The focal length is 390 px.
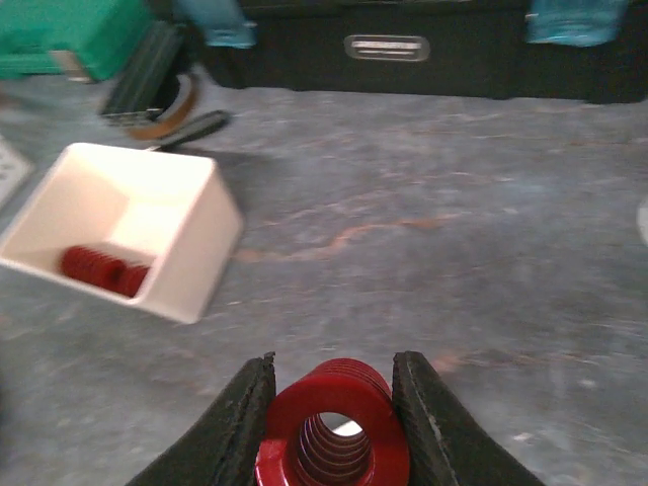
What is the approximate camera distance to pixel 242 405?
0.069 m

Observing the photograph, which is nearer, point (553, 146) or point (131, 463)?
point (131, 463)

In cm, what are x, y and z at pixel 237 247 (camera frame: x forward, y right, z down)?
(31.4, -6.7, 0.5)

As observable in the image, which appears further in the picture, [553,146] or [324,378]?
[553,146]

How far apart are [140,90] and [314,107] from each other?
0.179 meters

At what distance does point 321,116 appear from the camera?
359 mm

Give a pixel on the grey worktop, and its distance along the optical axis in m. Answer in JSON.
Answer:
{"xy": [456, 252], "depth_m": 0.267}

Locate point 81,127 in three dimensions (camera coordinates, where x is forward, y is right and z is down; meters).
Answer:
(0.447, -0.275, -0.131)

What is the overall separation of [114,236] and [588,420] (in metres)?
0.371

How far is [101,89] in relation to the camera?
1.554ft

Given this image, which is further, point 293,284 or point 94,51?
point 94,51

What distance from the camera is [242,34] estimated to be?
0.317 m

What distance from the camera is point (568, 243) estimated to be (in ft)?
0.821

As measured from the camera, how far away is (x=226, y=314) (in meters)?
0.289

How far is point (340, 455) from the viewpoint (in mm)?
93

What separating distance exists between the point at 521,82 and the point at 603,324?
181 millimetres

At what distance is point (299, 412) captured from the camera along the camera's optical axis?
0.084 metres

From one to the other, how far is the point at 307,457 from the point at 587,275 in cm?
22.5

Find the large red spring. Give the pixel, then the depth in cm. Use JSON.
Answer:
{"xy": [335, 391], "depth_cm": 8.4}
